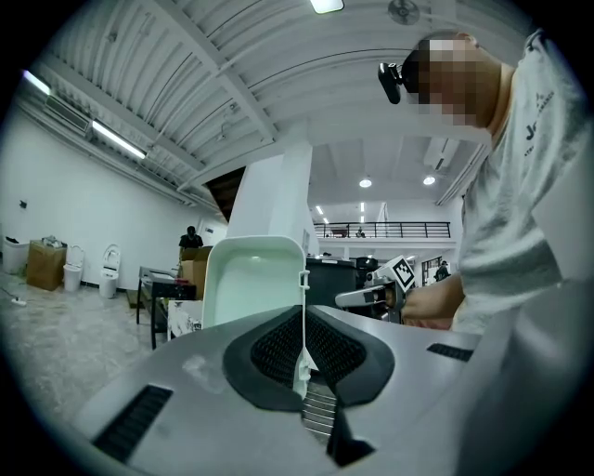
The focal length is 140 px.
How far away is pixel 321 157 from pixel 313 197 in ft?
7.34

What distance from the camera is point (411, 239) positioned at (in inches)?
221.64

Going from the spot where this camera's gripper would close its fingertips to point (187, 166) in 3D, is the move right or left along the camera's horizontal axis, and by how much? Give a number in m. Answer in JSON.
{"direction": "left", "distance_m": 2.072}

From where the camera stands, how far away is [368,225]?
7.04m

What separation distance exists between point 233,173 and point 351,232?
6556mm

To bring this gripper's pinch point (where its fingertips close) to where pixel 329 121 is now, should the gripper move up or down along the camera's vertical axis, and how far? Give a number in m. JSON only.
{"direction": "up", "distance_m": 1.350}

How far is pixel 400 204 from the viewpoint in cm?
634.4

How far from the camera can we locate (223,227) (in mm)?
4282

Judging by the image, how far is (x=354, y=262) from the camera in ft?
3.94

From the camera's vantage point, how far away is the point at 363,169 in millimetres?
5965

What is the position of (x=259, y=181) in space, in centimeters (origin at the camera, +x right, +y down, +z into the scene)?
(-61.5, -82.6, 197.6)

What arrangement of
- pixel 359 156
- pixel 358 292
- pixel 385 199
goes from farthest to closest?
pixel 385 199
pixel 359 156
pixel 358 292

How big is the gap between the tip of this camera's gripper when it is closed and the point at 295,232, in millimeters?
1016

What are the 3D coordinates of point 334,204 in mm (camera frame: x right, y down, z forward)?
(1858, -1744, 7446)

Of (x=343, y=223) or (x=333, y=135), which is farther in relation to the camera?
(x=343, y=223)

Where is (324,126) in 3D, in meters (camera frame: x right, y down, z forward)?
(0.264, -1.221, 1.314)

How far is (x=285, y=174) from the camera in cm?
123.6

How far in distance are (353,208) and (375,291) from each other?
785.8 centimetres

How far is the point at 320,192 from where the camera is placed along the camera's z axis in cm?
725.6

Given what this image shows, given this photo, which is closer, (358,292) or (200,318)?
(358,292)

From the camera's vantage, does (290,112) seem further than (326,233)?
No

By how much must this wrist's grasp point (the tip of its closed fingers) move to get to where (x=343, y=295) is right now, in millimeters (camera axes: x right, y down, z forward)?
(77, 60, 146)

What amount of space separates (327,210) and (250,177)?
651.0 cm

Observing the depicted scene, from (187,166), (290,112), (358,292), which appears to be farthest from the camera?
(187,166)

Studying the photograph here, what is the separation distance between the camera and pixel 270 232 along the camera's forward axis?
3.613 ft

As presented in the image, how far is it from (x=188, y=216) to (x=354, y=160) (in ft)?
21.56

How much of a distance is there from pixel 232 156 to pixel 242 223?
103.5 centimetres
